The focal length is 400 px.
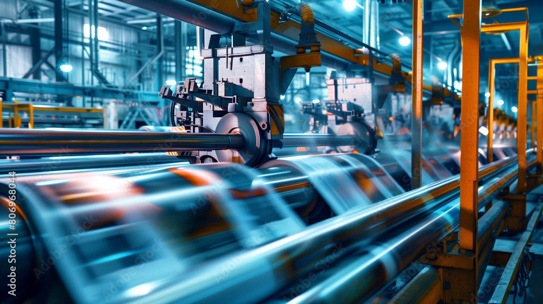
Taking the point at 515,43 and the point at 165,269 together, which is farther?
the point at 515,43

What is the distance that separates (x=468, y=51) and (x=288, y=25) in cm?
163

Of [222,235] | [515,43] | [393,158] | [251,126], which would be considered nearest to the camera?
[222,235]

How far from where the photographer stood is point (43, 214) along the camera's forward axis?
1.11 meters

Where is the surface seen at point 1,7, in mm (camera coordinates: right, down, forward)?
(-5742, -3076, 8586)

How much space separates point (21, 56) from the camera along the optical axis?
12.9 m

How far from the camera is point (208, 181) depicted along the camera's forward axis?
1.64 m

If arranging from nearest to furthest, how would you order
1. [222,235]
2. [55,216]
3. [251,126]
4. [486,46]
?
[55,216]
[222,235]
[251,126]
[486,46]

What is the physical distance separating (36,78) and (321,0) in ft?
30.9

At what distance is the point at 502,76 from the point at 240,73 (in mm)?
17483

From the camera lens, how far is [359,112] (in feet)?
12.8

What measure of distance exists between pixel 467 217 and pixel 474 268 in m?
0.19

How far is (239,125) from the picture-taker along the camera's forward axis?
8.08 feet

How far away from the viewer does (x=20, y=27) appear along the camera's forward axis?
497 inches

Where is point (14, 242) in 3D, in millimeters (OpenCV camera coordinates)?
(-687, 242, 1082)

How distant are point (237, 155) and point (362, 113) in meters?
1.88

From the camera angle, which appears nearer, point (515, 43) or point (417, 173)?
point (417, 173)

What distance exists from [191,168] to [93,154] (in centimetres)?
159

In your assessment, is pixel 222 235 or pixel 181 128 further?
pixel 181 128

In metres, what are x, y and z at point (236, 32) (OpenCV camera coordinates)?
(-0.22, -0.75, 2.54)

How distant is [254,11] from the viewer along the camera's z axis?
2.49 m

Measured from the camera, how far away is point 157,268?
1204mm

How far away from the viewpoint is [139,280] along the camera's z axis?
1.13m
